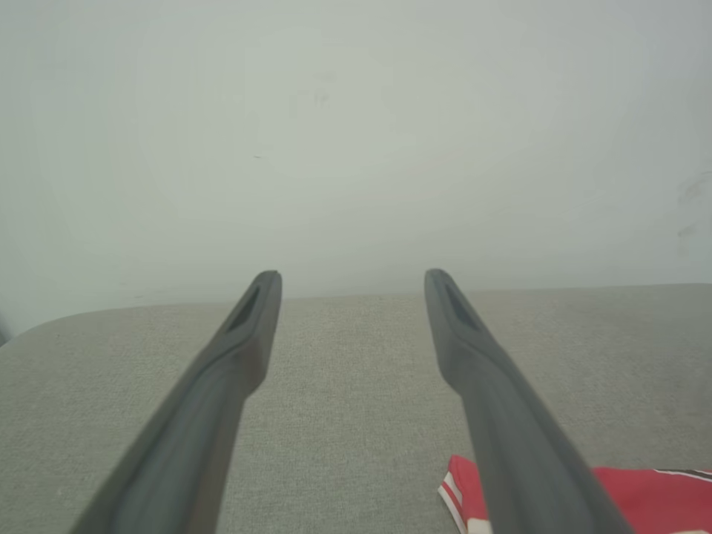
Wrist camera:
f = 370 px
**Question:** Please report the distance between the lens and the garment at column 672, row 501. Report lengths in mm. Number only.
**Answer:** 236

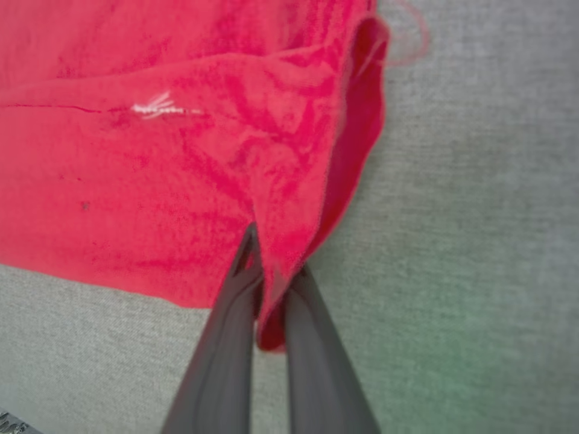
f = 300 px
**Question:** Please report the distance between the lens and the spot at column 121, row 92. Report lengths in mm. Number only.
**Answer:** 108

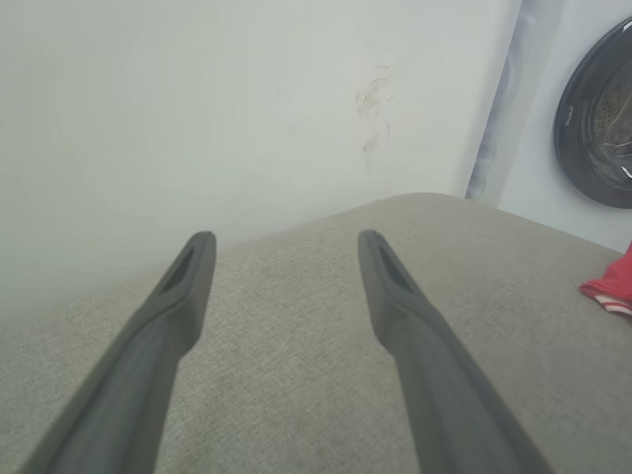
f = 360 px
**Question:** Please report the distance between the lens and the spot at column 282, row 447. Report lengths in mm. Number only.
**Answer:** 174

